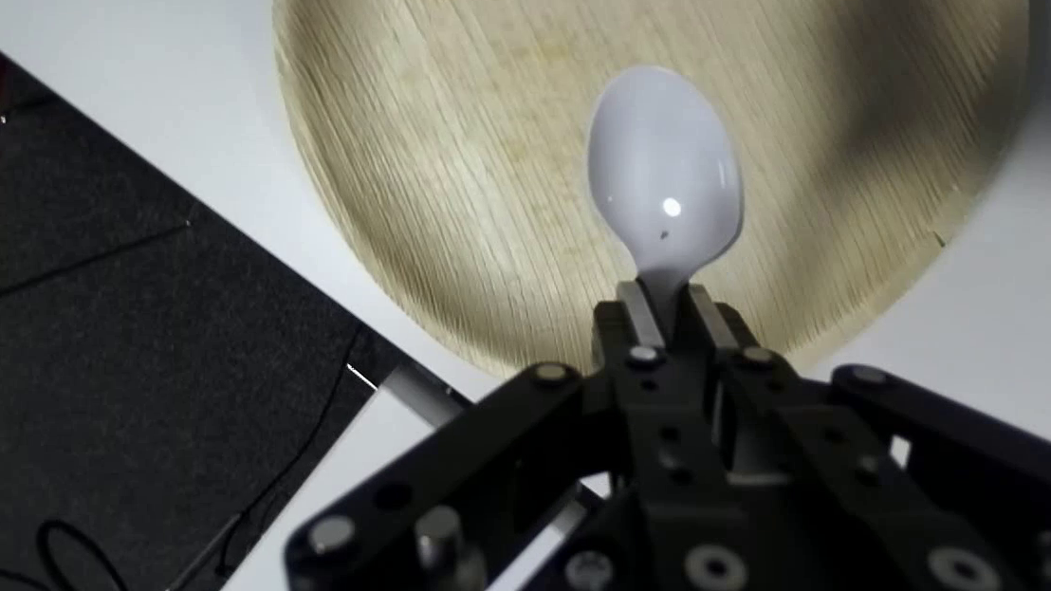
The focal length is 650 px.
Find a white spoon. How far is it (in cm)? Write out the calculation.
Position in the image: (660, 153)
Edge pixels: (608, 224), (735, 158)
Span in pixels = √((735 - 608)² + (224 - 158)²) = 143 px
Real span ≈ 3.6 cm
Depth = focal length × real span / span in pixels = 650 × 3.6 / 143 = 16.4 cm
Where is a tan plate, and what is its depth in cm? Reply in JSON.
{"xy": [837, 15], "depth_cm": 21.8}
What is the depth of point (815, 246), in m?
0.242
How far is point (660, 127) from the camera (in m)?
0.167
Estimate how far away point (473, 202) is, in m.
0.277
